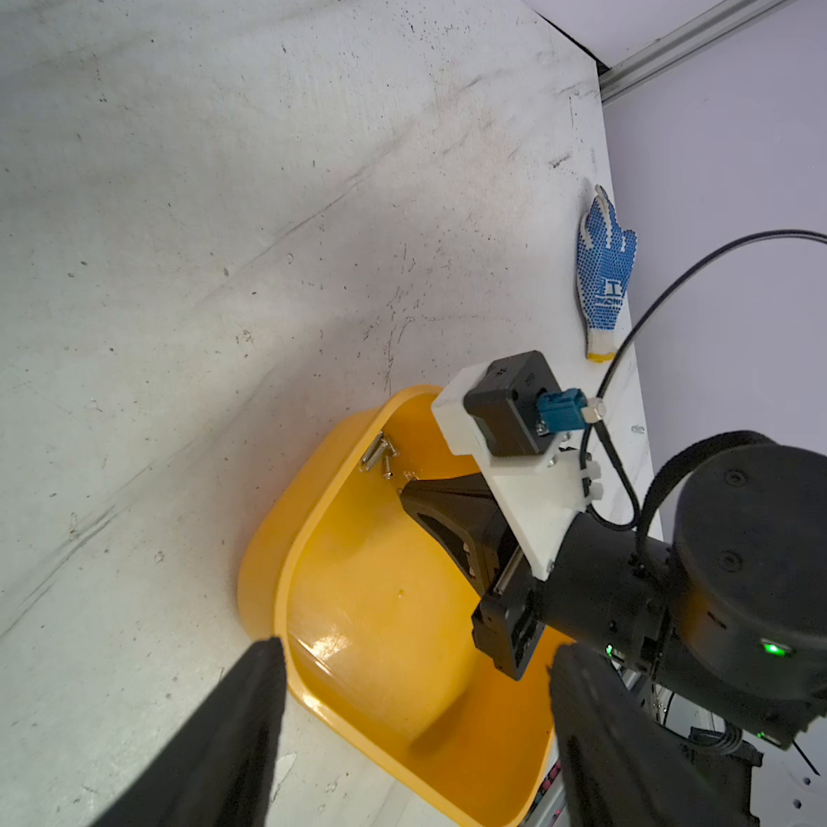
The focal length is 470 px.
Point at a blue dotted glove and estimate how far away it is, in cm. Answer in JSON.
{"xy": [608, 246], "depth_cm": 54.7}
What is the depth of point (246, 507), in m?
0.248
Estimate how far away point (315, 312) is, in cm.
28.9
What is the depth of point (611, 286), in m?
0.555
